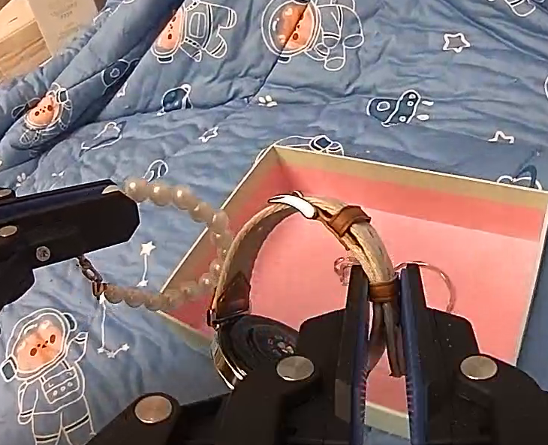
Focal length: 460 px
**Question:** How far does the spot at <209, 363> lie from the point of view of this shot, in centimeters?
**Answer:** 28.4cm.

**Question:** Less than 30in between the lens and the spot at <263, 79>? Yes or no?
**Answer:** Yes.

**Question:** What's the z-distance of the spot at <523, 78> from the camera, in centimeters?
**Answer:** 35.5cm.

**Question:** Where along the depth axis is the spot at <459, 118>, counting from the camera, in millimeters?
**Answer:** 370mm.

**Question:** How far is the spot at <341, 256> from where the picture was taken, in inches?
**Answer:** 12.2in.

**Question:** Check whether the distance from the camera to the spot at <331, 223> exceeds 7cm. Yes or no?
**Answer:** Yes.

